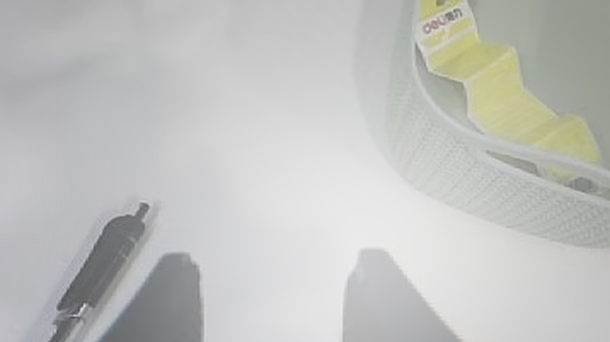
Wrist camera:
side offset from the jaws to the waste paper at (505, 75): right: 12.5 centimeters
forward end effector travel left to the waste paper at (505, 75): 29.1 centimeters
